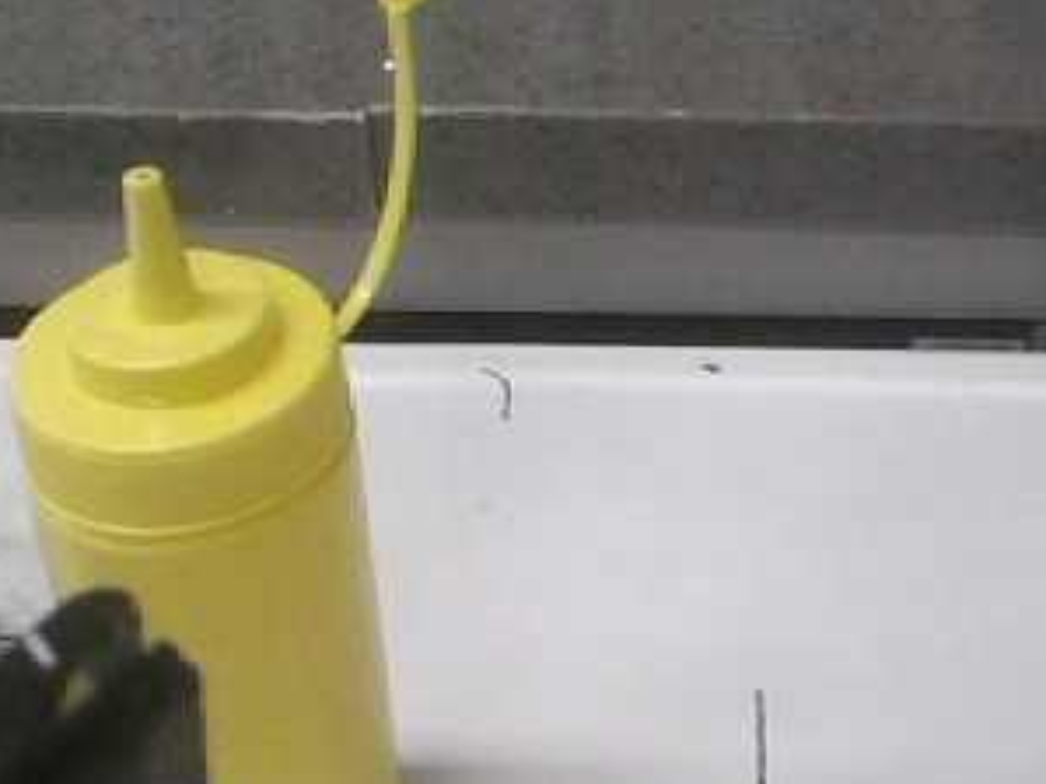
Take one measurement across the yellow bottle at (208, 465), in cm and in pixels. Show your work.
Physical size ≈ 6.0 cm
Endpoints: (25, 458), (357, 471)
Size in the image = √((357 − 25)² + (471 − 458)²) = 332 px
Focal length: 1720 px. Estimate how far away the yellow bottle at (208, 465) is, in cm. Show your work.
Distance from the camera = focal length × physical size / size in the image = 1720 × 6.0 / 332 = 31.1 cm
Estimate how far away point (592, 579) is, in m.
0.496
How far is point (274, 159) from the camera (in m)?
0.536
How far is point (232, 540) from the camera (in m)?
0.314
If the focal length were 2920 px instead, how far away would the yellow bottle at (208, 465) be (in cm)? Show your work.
Distance from the camera = focal length × physical size / size in the image = 2920 × 6.0 / 332 = 52.8 cm
